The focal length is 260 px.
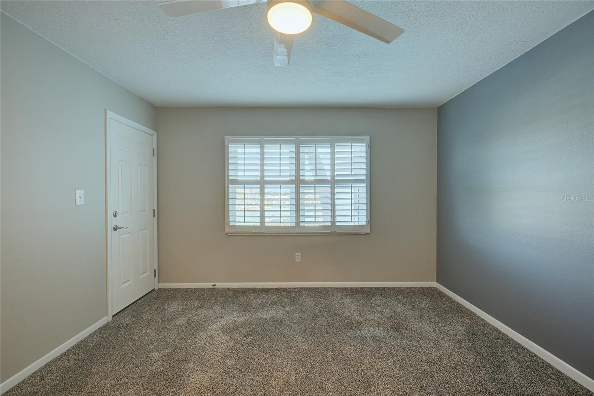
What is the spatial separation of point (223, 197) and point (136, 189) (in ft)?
3.32

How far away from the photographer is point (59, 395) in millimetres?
1655

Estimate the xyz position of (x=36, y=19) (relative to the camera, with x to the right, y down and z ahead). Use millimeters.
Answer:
(-1737, -1191, 1720)

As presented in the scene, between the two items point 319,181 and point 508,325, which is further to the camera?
point 319,181

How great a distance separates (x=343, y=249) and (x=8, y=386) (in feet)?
10.3

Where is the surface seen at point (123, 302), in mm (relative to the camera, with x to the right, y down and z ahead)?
(-1887, 1134, 2801)

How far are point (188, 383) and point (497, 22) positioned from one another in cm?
320

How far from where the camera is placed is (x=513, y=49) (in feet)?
6.82

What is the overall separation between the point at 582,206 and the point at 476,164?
3.53 ft

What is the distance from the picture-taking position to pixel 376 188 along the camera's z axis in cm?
351

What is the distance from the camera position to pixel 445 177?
3.30 metres

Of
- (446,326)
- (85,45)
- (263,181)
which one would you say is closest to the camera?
(85,45)

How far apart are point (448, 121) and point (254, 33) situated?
102 inches

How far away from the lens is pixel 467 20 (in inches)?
67.9

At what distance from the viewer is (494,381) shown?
69.0 inches

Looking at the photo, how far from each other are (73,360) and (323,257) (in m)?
2.61

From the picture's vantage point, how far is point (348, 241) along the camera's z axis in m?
3.51

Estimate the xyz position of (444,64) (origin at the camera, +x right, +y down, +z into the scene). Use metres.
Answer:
(1.32, -1.20, 2.31)

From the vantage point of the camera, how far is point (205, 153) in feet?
11.4

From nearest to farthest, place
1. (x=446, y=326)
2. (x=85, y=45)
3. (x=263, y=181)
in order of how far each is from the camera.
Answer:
(x=85, y=45) → (x=446, y=326) → (x=263, y=181)

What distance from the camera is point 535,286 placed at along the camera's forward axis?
81.3 inches

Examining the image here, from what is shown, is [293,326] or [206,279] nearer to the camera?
[293,326]
